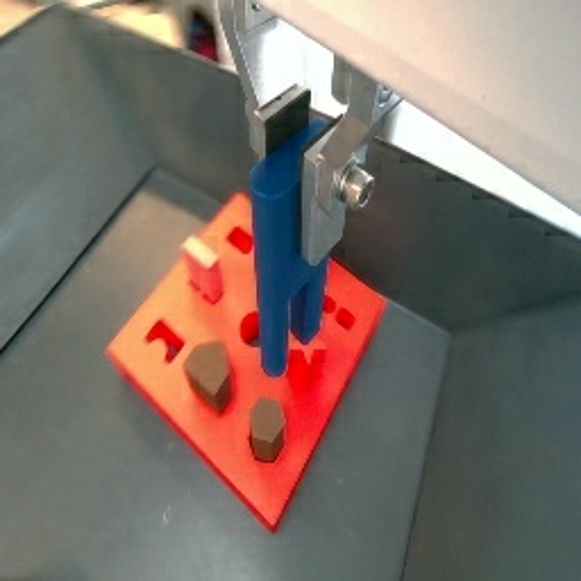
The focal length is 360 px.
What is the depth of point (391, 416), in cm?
42.1
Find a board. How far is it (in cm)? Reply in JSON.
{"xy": [169, 375], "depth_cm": 37.8}
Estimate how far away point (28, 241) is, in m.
0.458
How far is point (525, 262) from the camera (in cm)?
38.4
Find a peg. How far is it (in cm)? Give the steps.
Location: (209, 373)
Endpoints: (187, 376), (230, 376)
Apparent size = 230 - 187 = 43 px
Physical size: about 4.0 cm
Depth = focal length * physical size / apparent size = 360 * 4.0 / 43 = 33.5 cm
